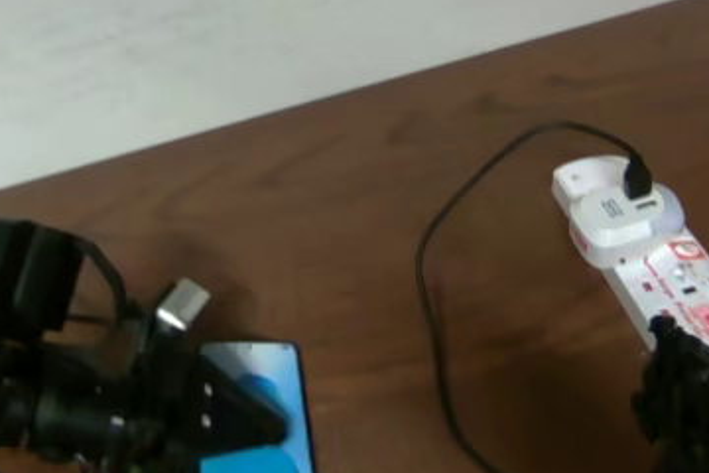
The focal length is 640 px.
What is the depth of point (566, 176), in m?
0.506
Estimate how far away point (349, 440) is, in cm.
43.0
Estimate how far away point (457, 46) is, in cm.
68.1
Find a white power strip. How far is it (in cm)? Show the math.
Pixel: (666, 280)
Opposite edges: (625, 310), (704, 248)
Apparent size = sqrt((704 - 625)^2 + (310 - 248)^2) = 100 px
Physical size: about 7.1 cm
Distance = focal length * physical size / apparent size = 640 * 7.1 / 100 = 45.4 cm
